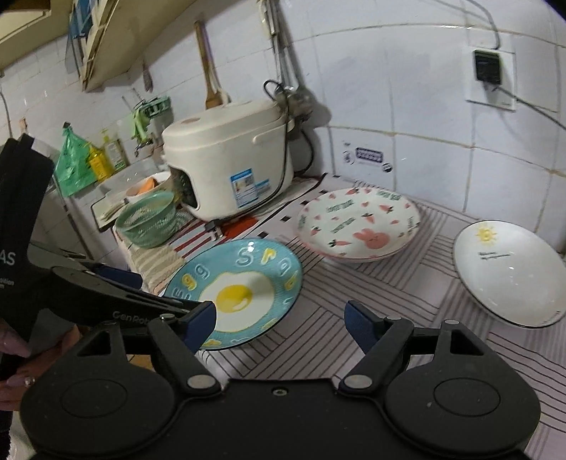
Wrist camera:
the spot at pixel (x=141, y=136)-the sun drawing closer to camera:
the sun drawing
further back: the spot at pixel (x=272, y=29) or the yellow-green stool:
not visible
